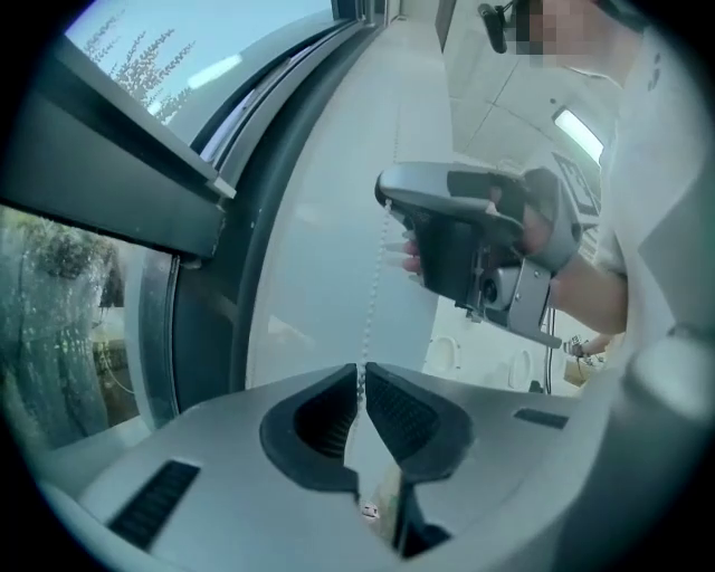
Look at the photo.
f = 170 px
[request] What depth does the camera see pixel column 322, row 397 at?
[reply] 0.067 meters or so.
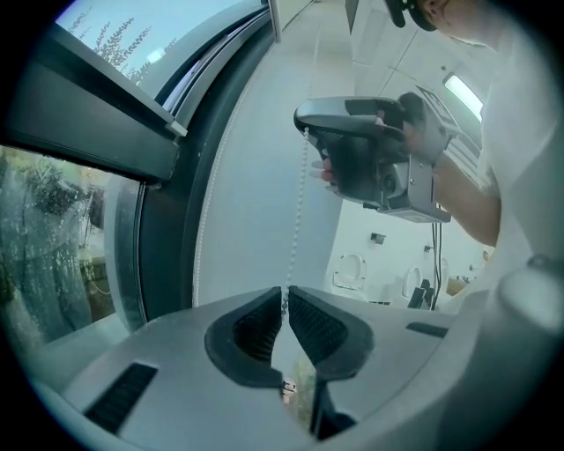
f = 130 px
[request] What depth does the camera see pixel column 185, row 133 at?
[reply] 0.159 meters or so.
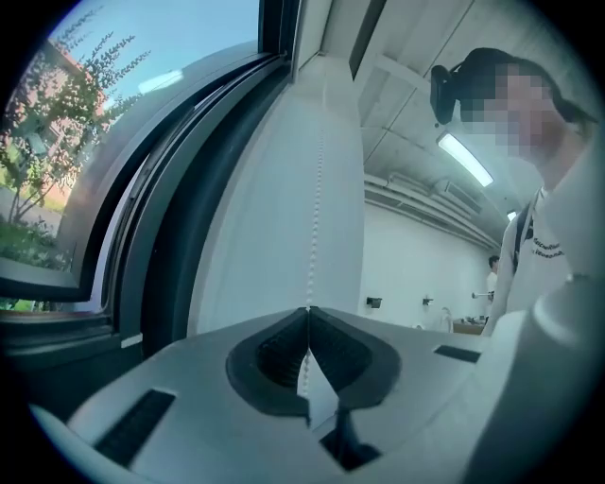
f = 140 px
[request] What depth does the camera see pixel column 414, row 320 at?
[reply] 1.600 meters or so.
